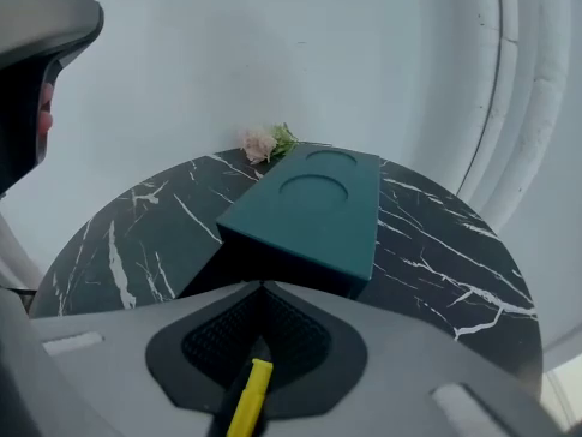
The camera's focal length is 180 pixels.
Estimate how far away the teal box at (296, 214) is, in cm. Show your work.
Real size ≈ 14.4 cm
Edges: (233, 204), (375, 227)
Size in pixels = sqrt((375 - 233)^2 + (227 - 204)^2) = 144 px
Depth = focal length * real size / size in pixels = 180 * 14.4 / 144 = 18.0 cm
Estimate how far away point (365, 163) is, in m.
0.249
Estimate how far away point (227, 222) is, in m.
0.174
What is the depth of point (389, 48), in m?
0.421
